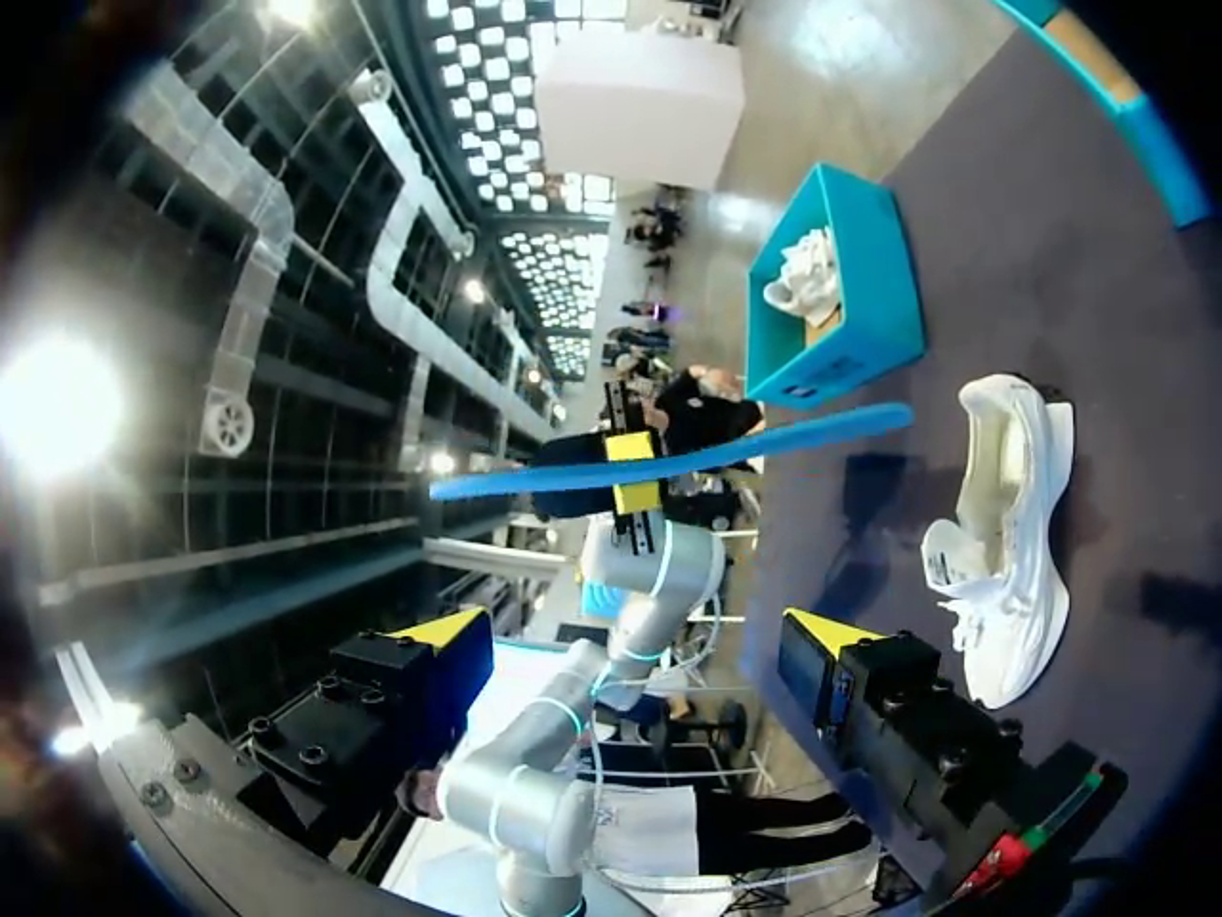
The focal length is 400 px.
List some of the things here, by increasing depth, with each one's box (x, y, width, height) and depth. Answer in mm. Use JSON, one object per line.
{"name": "teal box", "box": [747, 164, 179, 245], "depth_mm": 405}
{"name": "silver ventilation duct", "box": [359, 99, 195, 342], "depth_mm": 4868}

